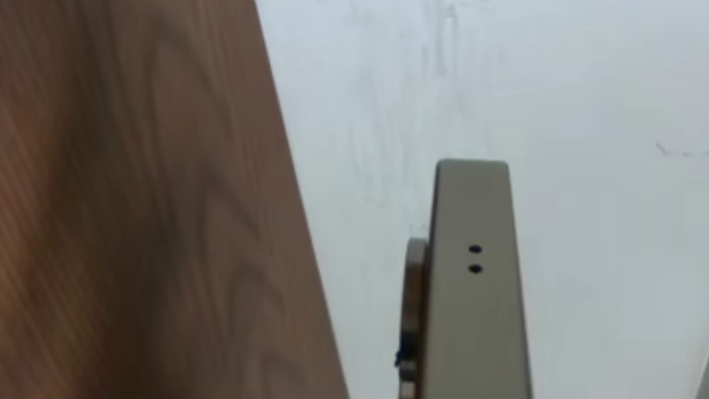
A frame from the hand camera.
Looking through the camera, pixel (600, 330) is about 538 millimeters away.
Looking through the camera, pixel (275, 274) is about 571 millimeters away.
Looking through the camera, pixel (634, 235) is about 469 millimeters away.
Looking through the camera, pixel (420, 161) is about 504 millimeters away.
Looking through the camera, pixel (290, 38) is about 488 millimeters away.
